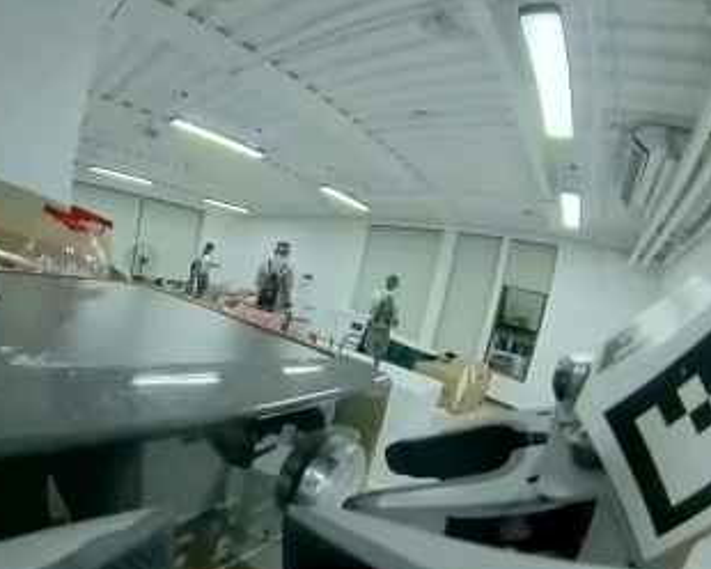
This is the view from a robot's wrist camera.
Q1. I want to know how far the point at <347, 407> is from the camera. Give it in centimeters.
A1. 22.9

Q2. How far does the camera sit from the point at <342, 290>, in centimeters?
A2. 554.8

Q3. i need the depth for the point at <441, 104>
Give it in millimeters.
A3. 3042

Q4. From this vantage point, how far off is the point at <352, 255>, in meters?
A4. 5.618

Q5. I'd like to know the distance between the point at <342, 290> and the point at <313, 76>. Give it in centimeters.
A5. 328.2

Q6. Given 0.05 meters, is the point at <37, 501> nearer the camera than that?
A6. No.

